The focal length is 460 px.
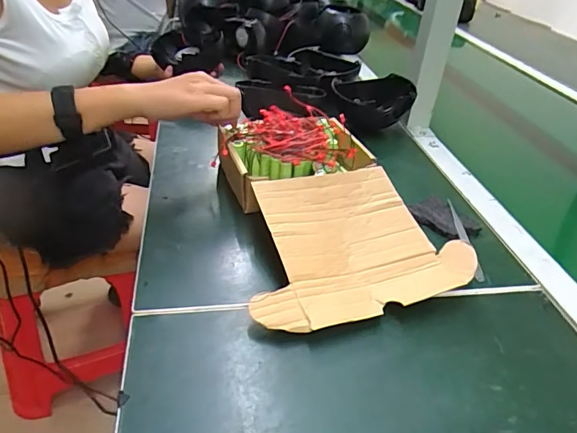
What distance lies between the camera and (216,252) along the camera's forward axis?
47.3 centimetres

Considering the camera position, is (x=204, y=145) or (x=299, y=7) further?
(x=299, y=7)

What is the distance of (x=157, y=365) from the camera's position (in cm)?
35.9

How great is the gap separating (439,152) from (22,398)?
1018mm

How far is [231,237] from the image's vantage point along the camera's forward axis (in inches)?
19.66

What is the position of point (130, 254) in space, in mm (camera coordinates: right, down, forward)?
(-315, 77, 922)

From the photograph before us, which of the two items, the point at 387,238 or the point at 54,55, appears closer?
the point at 387,238

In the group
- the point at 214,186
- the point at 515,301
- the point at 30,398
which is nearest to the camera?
the point at 515,301

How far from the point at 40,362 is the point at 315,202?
0.80 meters

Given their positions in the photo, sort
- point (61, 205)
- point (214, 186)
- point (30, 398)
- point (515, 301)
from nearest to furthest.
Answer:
1. point (515, 301)
2. point (214, 186)
3. point (61, 205)
4. point (30, 398)

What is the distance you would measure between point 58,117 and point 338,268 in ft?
1.08

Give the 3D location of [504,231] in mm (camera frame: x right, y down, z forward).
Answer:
(255, 18, 547)

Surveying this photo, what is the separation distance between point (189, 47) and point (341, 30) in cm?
40.5

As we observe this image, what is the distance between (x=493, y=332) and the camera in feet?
1.39

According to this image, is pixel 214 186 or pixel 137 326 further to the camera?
pixel 214 186

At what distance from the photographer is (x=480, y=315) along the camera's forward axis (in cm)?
43.9

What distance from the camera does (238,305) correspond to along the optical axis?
0.41 metres

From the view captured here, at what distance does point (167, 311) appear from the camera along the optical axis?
0.40 metres

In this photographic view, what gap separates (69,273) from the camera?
94.2cm

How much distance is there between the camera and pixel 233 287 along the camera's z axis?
43.5 cm

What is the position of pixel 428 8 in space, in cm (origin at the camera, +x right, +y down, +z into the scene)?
(20.3, -30.3, 67.3)

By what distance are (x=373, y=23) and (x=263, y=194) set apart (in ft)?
5.49

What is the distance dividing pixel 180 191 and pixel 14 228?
433mm
